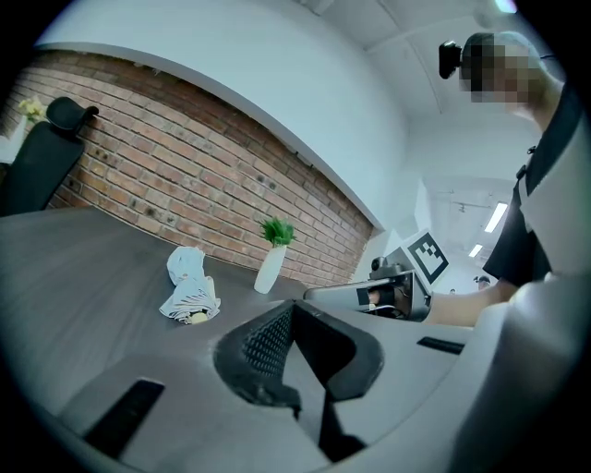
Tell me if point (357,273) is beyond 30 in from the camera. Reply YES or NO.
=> YES.
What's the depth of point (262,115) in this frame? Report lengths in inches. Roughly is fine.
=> Approximately 19 in.
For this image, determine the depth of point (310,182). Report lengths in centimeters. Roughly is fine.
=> Approximately 82 cm.
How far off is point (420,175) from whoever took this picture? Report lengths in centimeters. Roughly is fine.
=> Approximately 104 cm.
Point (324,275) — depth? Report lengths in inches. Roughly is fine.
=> Approximately 41 in.
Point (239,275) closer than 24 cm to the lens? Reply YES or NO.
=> NO.
